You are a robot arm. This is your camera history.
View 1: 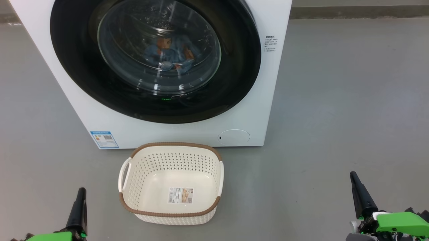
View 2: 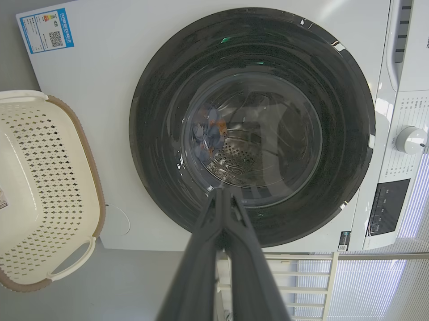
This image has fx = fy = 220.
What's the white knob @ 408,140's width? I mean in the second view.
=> 5.3 centimetres
